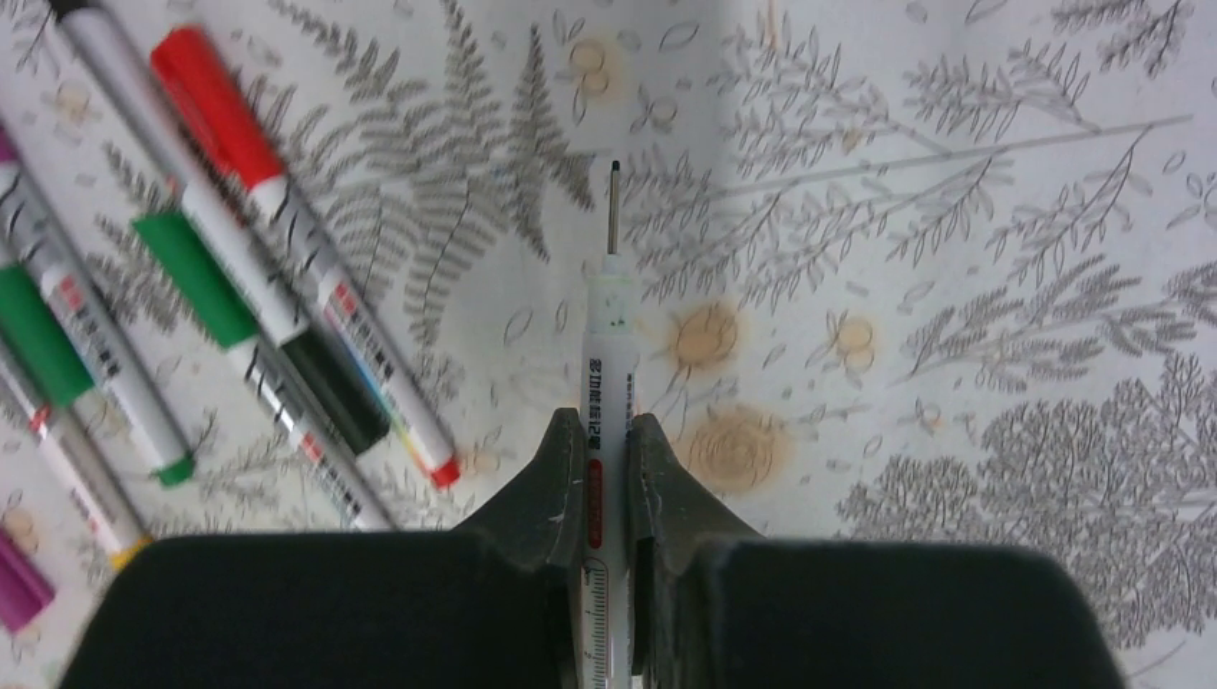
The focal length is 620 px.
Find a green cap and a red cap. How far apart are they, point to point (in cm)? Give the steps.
Green cap: at (167, 233), depth ≈ 16.8 cm
Red cap: at (188, 65), depth ≈ 15.5 cm
Difference across the image ≈ 4.3 cm
Depth difference = 16.8 - 15.5 = 1.3 cm
Total distance = √(difference across the image² + depth difference²) = √(4.3² + 1.3²) = 4.5 cm
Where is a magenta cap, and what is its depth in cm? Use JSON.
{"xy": [32, 587], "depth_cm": 20.7}
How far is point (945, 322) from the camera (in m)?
0.184
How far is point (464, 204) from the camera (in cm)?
17.5
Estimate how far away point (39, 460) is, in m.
0.199
